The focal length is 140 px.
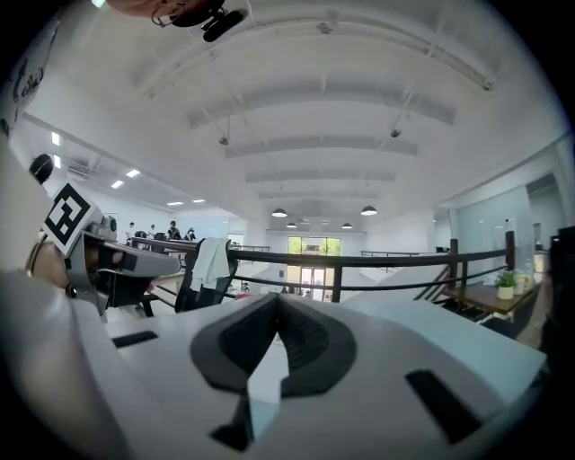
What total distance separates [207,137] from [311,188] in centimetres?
401.4

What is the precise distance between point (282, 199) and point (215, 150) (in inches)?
137.38

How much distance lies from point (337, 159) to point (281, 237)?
450.0cm

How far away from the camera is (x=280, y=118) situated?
245.8cm

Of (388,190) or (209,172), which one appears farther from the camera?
(388,190)

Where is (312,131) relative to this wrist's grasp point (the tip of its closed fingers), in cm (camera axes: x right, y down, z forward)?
(71.0, -238.1, 269.7)

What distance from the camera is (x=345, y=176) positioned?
430.4 centimetres

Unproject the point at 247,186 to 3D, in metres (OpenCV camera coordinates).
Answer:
(-1.434, -1.734, 5.300)

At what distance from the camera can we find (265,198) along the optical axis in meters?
5.73

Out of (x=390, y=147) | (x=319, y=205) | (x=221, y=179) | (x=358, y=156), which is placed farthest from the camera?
(x=319, y=205)

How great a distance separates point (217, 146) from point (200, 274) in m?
3.66

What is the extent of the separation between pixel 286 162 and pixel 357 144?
7.013 feet

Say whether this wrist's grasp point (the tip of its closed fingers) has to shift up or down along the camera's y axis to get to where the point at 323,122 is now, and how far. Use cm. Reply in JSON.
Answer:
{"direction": "up", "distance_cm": 241.8}

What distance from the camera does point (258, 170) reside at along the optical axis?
4511mm

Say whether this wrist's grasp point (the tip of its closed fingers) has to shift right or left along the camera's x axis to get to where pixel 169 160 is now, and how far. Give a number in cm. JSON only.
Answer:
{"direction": "left", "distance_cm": 254.9}

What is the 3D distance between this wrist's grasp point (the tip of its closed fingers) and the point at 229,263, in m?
0.96

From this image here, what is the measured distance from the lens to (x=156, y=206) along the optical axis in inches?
174.58

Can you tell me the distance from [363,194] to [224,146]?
540.7 cm

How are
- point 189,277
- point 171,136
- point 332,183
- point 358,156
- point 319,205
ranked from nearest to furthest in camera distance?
point 189,277 < point 171,136 < point 358,156 < point 332,183 < point 319,205

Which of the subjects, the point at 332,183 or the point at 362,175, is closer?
the point at 362,175

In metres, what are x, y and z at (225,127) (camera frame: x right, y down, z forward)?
(-1.320, -2.335, 2.546)

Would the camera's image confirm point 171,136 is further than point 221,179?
No

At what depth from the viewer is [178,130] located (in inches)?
86.84

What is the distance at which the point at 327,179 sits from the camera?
448.4cm

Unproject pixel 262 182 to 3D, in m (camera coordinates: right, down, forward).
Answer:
(-0.771, -1.783, 5.060)

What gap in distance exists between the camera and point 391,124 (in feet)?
6.90

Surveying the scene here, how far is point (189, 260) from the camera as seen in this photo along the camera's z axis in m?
1.06
